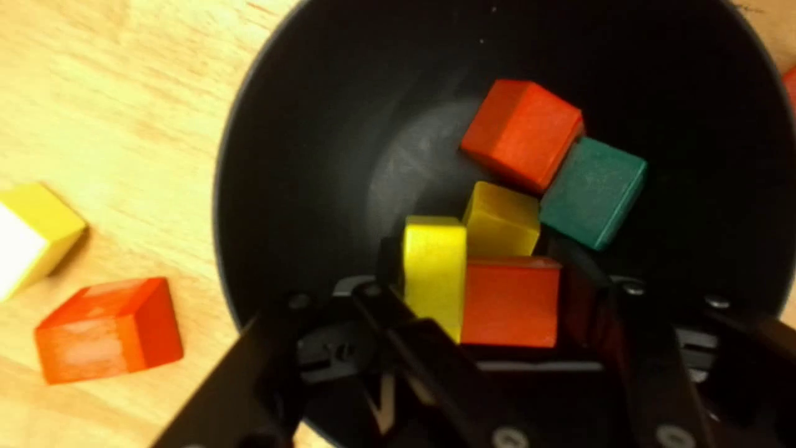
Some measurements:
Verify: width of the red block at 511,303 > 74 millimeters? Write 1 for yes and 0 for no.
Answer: 0
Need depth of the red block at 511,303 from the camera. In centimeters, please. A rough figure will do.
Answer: 15 centimeters
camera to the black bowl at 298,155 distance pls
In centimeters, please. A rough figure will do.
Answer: 16 centimeters
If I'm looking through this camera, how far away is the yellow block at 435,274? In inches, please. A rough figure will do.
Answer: 6 inches
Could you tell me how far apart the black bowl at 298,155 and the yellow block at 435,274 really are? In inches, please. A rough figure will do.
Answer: 3 inches
